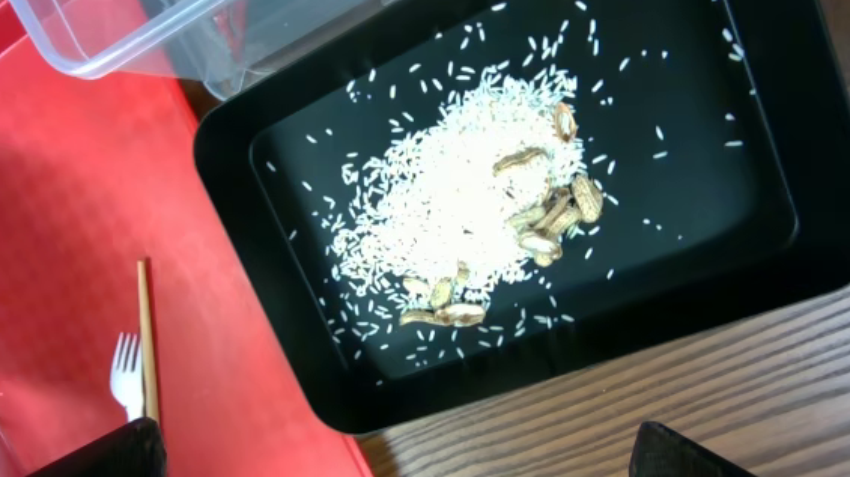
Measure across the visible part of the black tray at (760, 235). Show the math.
True size ≈ 27.2 cm
Edge pixels: (242, 261), (838, 76)
Size in the image = sqrt((838 - 242)^2 + (261 - 76)^2) = 624 px
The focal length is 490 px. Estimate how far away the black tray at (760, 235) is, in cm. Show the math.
Depth = focal length * true size / size in the image = 490 * 27.2 / 624 = 21.4 cm
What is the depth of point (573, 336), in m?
0.259
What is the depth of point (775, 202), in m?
0.232
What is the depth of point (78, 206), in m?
0.317
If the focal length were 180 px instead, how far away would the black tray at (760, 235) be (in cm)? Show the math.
Depth = focal length * true size / size in the image = 180 * 27.2 / 624 = 7.8 cm
